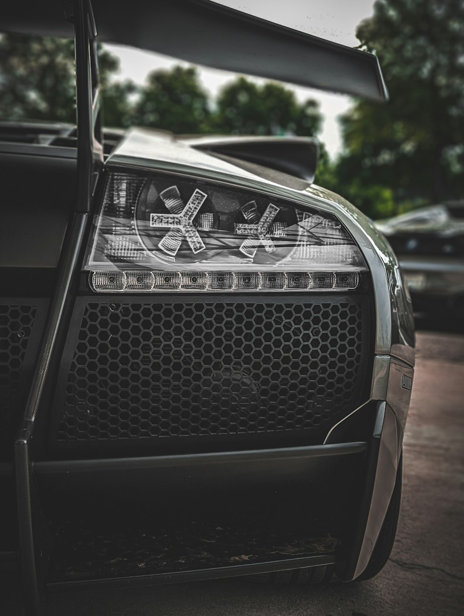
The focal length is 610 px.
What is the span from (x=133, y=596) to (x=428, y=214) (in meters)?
6.72

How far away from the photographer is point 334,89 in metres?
2.08

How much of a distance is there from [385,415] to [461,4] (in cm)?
2211

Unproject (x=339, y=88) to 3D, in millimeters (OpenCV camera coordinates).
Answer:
(362, -740, 2048)

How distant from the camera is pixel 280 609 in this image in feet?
6.02

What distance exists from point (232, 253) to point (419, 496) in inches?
71.2

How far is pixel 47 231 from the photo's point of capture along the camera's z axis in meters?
1.44

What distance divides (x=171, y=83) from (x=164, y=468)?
48939mm

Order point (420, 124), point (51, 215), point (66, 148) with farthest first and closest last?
point (420, 124) > point (66, 148) > point (51, 215)

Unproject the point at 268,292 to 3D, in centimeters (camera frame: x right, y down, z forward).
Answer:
(9, -4, 150)

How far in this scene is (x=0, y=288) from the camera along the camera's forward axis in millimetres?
1389

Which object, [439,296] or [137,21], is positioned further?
[439,296]

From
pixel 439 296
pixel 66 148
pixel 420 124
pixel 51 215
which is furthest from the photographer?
pixel 420 124

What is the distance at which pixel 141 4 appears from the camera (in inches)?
64.1

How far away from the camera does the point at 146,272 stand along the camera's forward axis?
1.44m

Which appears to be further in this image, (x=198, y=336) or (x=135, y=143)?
(x=135, y=143)

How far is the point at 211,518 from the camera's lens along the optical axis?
1.54m

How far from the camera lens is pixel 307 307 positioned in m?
1.54

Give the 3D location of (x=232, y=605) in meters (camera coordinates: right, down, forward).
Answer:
(0.00, 0.91, 1.84)

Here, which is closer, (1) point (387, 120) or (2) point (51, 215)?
(2) point (51, 215)

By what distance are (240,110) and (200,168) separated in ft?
178

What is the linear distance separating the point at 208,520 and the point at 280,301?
1.92 ft

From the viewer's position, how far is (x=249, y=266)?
150cm
